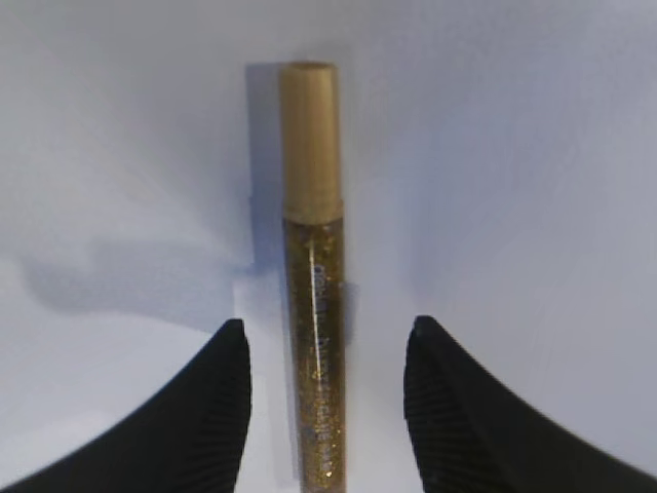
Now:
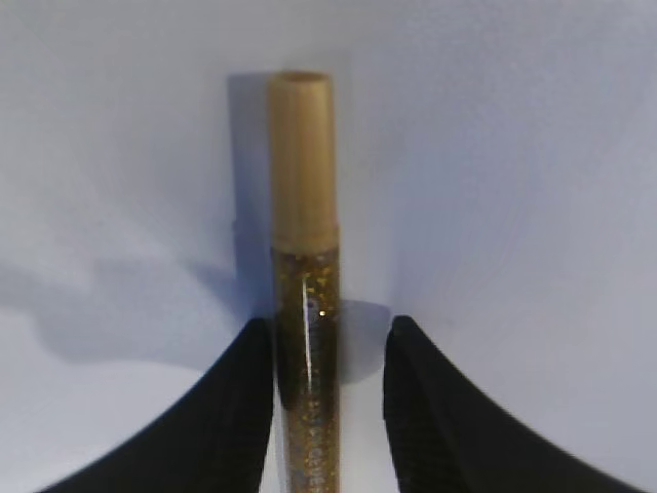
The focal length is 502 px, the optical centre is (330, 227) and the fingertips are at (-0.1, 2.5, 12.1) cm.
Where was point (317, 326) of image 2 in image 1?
[324, 290]
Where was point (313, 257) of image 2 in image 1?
[320, 227]
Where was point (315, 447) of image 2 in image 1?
[323, 404]
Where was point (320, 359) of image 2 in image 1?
[327, 321]
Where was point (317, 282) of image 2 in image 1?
[324, 250]
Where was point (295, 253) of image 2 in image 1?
[303, 223]
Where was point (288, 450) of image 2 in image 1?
[299, 408]
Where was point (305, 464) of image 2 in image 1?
[313, 421]
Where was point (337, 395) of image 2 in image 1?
[342, 356]
